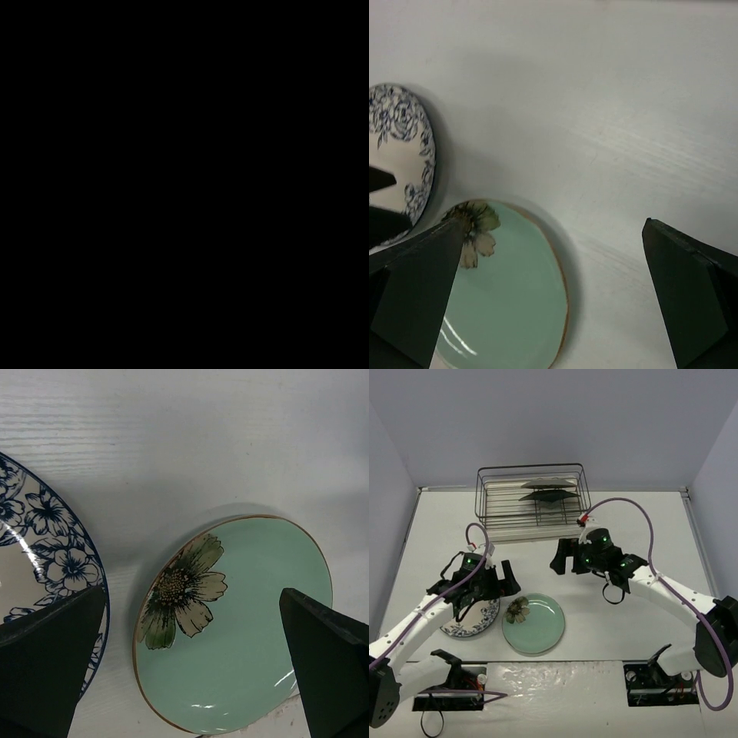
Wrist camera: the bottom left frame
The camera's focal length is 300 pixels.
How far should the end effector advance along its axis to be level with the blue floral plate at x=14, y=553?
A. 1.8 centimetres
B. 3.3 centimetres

B

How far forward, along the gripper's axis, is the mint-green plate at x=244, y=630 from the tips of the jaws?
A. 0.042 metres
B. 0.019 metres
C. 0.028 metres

A

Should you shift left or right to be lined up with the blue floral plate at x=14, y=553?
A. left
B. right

A

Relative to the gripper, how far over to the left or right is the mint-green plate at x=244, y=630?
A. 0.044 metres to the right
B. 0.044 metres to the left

A

